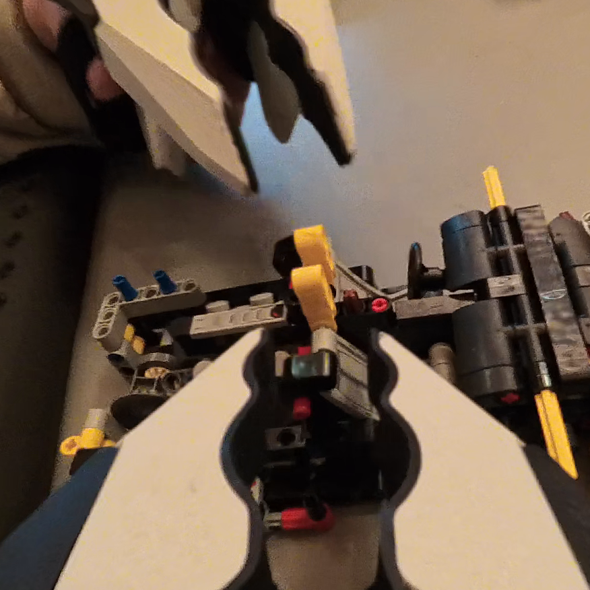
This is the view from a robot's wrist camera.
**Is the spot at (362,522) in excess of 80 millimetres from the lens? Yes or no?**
Yes

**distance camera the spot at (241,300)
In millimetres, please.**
194 millimetres

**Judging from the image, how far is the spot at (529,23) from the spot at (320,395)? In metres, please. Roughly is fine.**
0.27 metres

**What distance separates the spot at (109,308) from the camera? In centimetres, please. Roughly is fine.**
21 centimetres

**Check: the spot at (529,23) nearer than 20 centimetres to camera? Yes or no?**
No

